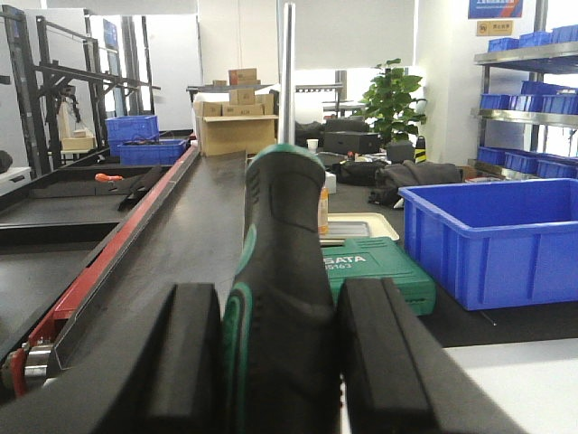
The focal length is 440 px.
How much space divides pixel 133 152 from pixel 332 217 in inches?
75.71

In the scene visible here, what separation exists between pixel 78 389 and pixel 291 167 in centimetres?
8.8

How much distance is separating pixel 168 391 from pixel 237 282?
0.031 m

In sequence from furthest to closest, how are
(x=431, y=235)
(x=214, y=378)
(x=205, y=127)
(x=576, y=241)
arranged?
(x=205, y=127) > (x=431, y=235) > (x=576, y=241) > (x=214, y=378)

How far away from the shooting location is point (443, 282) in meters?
0.944

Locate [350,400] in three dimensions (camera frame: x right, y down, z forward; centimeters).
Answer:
(1.3, 3.8, 8.4)

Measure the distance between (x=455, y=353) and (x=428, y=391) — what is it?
83.4cm

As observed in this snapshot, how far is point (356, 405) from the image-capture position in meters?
0.077

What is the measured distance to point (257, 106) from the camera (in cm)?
268.9

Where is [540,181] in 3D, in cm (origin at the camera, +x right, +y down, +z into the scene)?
(67.1, -4.4, 115.2)

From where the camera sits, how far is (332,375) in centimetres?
9.5

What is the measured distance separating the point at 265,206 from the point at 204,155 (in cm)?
257.5

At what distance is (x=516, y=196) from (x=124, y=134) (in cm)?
278.8

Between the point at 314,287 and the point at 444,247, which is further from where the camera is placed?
the point at 444,247

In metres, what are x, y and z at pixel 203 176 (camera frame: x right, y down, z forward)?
(-0.348, -0.099, 2.070)

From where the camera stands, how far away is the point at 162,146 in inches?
115.12

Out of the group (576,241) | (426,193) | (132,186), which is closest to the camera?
(576,241)

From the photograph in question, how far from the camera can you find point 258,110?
2695 mm

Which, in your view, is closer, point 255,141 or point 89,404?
point 89,404

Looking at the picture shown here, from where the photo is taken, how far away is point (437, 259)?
3.169 feet

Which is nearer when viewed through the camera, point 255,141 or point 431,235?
point 431,235

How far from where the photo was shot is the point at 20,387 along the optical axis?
2.512 feet

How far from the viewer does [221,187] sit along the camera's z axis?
1.811 metres
